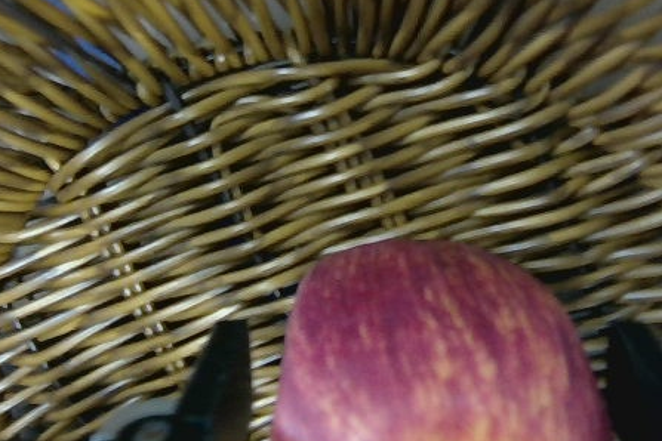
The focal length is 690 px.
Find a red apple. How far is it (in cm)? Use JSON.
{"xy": [436, 364], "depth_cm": 10.0}
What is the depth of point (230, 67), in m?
0.142
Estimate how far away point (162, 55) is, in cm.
13.3
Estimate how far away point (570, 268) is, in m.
0.151
